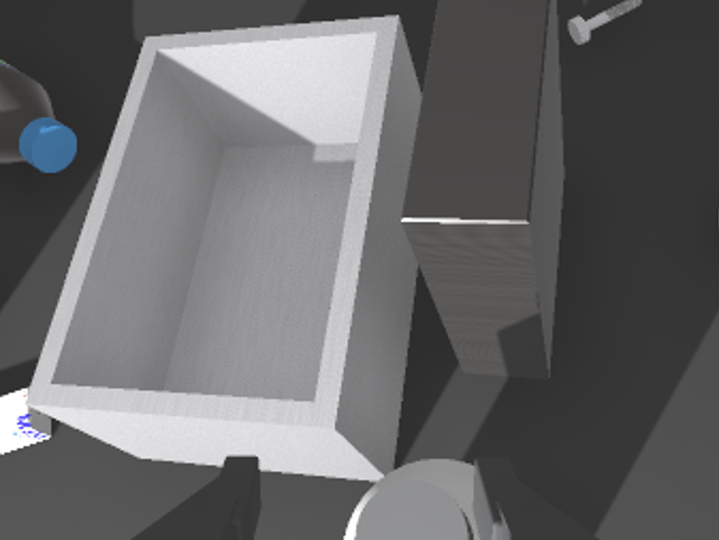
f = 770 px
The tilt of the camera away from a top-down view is 31 degrees.
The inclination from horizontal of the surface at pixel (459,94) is 0 degrees.
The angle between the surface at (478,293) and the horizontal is 90 degrees.
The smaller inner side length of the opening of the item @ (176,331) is 111 mm.
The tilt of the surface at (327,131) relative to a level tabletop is 90 degrees.
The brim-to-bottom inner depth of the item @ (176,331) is 83 mm.
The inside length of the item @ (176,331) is 170 mm.
